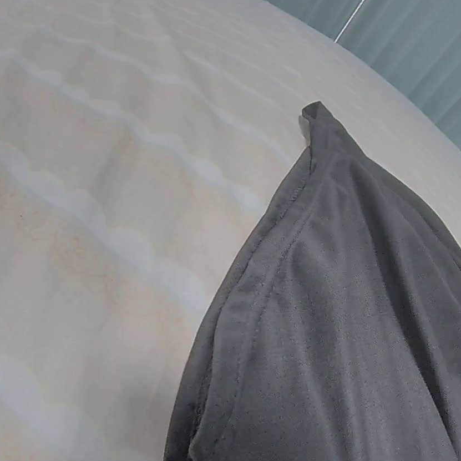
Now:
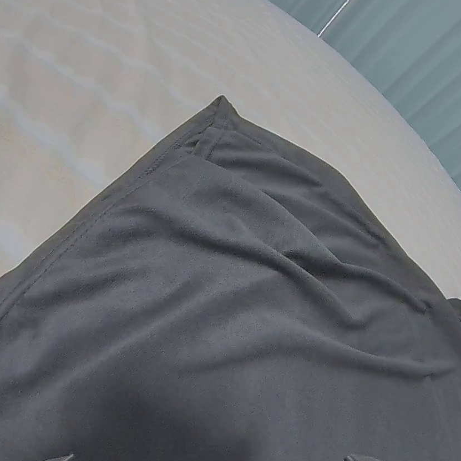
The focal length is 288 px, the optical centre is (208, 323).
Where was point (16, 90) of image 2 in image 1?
[10, 127]
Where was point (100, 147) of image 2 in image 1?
[141, 207]
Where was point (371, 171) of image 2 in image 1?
[435, 195]
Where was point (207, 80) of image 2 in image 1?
[255, 97]
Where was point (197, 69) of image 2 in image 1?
[241, 85]
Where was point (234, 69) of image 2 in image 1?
[279, 84]
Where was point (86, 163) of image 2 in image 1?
[123, 237]
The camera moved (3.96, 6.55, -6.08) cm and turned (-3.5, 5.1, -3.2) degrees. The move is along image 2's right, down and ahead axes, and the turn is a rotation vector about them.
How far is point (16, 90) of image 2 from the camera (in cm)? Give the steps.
In image 1: (10, 127)
Lens distortion: too large to triangulate
Depth by eye ≈ 17.2 cm
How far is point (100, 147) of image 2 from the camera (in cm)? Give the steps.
In image 1: (141, 207)
Lens distortion: too large to triangulate
Depth by eye ≈ 19.2 cm
